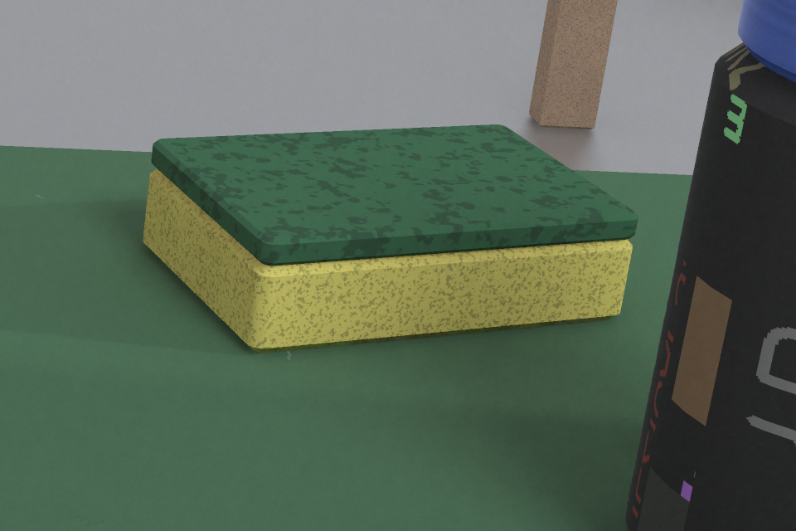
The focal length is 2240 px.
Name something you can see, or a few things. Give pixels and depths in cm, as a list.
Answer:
- sponge (385, 234): 46.0 cm

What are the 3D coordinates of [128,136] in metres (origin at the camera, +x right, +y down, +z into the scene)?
(-0.355, -0.169, 2.937)

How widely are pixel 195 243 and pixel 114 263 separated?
0.083ft

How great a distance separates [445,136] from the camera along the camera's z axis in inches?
20.60

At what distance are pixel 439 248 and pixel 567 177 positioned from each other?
5.3 cm

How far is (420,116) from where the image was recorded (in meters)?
3.189

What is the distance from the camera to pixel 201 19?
348.9 centimetres

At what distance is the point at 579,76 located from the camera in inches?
126.07

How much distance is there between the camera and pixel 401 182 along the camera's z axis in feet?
1.607

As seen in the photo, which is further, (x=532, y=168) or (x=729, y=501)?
(x=532, y=168)

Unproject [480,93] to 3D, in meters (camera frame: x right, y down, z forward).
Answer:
(0.123, -0.256, 3.333)

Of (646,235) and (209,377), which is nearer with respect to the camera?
(209,377)

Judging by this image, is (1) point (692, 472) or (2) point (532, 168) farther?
(2) point (532, 168)

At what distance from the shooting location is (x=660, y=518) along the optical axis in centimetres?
38.3

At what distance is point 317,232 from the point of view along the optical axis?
17.89 inches

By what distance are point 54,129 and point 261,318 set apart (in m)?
2.514

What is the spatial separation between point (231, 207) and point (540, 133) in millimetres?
2746

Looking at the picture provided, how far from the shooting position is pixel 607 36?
3.188 meters
